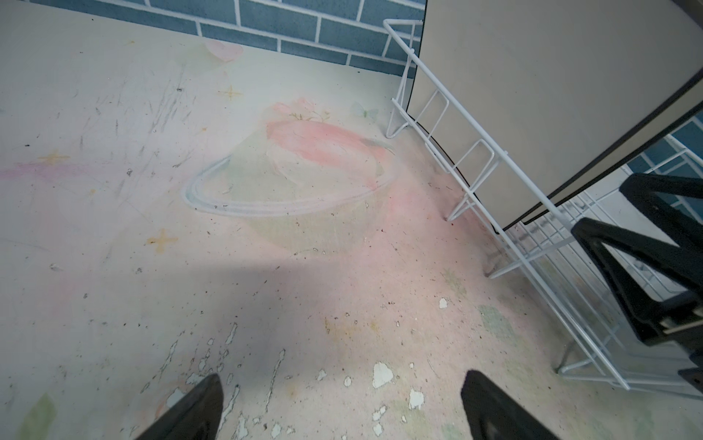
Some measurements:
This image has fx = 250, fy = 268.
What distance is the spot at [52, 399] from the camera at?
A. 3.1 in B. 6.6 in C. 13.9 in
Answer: B.
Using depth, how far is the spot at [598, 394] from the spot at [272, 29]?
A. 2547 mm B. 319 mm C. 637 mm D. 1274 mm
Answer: C.
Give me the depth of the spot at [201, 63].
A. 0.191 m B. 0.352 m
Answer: B.
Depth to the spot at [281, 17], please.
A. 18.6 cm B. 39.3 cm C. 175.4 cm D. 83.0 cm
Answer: B.
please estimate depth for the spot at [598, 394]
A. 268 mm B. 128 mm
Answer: A.
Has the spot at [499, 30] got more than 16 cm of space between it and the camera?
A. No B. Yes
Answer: B.
